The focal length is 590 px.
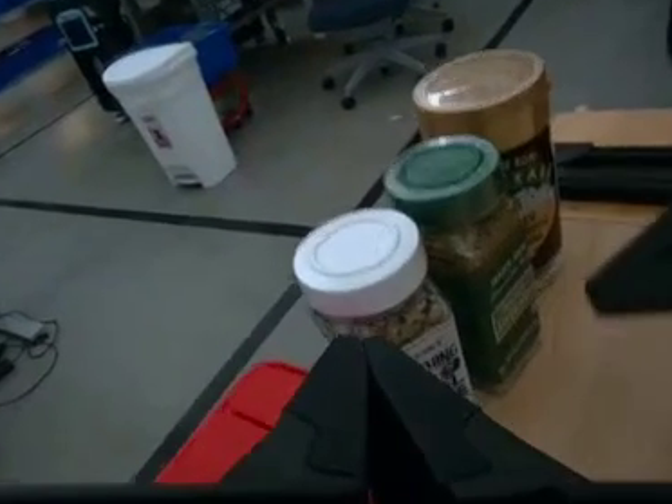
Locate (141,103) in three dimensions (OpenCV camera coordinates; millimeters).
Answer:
(-844, -642, 2508)

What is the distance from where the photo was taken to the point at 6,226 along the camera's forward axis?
3.106m

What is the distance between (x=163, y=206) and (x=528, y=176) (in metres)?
2.624

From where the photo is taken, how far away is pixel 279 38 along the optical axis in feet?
13.335

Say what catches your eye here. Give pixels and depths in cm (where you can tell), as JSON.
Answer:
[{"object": "white-lidded clear jar", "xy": [374, 295]}, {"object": "tan-lidded jar", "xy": [490, 132]}, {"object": "green-lidded jar", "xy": [465, 250], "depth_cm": 22.1}]

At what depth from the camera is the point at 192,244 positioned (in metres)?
2.372

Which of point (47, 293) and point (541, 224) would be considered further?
point (47, 293)

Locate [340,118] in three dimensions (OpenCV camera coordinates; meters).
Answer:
(0.018, -0.657, 2.897)

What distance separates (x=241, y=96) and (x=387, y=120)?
0.890 meters

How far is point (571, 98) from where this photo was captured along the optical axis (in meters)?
2.401

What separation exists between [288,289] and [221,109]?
1.478 m

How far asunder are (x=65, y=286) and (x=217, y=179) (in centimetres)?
83.7

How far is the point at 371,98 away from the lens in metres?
2.986

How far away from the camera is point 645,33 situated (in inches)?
105.03

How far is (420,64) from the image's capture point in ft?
9.628

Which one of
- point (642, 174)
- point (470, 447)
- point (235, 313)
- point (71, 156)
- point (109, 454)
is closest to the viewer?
point (470, 447)

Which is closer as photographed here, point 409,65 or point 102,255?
point 102,255

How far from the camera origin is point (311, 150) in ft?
8.881
